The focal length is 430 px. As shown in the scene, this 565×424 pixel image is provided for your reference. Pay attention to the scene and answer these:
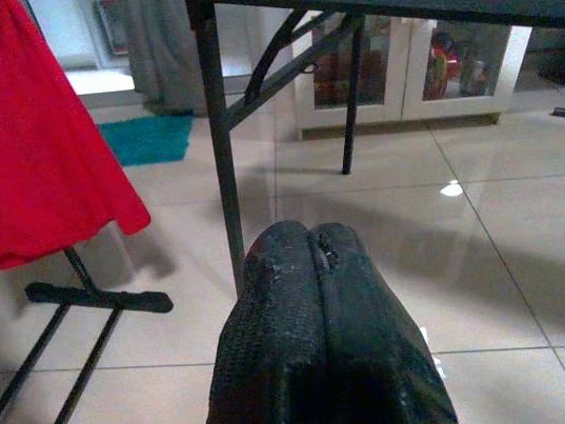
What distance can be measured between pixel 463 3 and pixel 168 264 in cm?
90.4

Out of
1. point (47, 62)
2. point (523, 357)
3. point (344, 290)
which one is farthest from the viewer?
point (523, 357)

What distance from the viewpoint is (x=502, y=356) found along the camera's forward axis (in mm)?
855

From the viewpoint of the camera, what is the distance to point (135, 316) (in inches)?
38.73

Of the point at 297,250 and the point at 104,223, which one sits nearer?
the point at 297,250

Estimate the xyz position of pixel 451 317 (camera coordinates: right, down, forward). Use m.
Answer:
(0.363, 0.227, 0.923)

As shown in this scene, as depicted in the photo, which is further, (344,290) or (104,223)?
(104,223)

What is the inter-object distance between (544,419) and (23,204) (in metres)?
0.983

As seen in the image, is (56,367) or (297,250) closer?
(297,250)

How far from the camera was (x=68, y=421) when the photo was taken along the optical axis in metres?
0.812

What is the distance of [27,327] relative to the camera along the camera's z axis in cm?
98.6

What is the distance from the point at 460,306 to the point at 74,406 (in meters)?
0.829

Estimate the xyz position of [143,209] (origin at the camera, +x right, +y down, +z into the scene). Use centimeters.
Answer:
(-25.8, -0.3, 78.7)

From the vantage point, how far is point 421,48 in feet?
4.439

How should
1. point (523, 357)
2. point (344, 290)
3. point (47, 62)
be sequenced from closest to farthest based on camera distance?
1. point (344, 290)
2. point (47, 62)
3. point (523, 357)

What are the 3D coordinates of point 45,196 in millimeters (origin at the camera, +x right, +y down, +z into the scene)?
(-400, -26, 711)

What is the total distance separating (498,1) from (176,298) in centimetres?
87.0

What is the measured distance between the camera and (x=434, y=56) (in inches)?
55.79

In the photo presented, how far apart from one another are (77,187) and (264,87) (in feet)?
1.192

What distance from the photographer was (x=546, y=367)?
0.833 m

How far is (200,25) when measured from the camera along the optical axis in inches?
22.88

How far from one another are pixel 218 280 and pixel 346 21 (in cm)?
66.8

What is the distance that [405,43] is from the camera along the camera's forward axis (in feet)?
4.395
